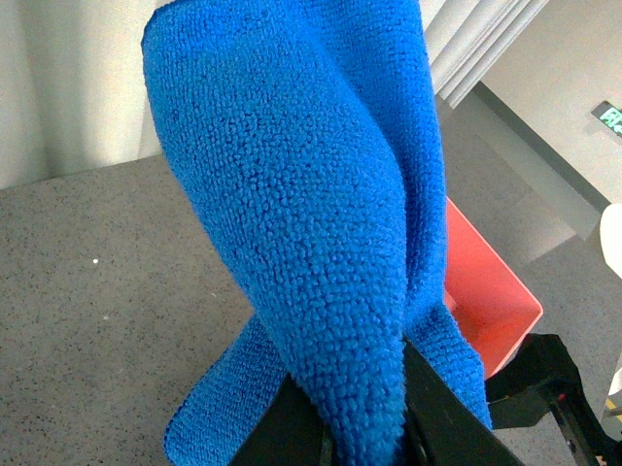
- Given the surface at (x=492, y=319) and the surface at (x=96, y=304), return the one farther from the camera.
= surface at (x=492, y=319)
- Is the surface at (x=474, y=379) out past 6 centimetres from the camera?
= yes
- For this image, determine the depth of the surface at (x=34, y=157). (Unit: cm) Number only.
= 44.6
